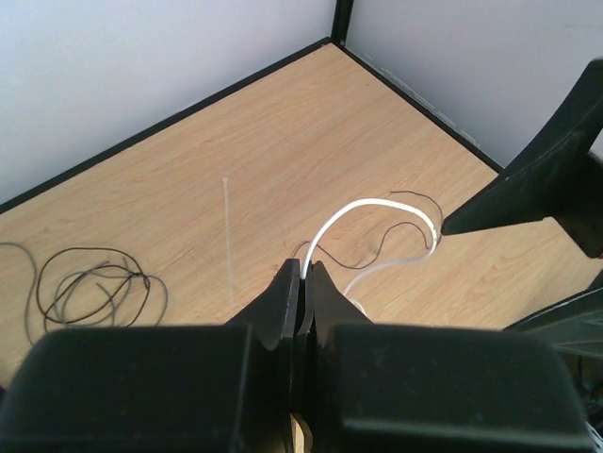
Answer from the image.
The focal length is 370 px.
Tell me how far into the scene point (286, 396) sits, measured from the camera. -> Roughly 61 mm.
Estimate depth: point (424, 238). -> Roughly 623 mm.
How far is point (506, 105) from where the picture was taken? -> Roughly 689 mm.
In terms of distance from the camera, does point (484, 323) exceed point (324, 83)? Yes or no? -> No.
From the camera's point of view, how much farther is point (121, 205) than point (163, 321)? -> Roughly 82 mm.
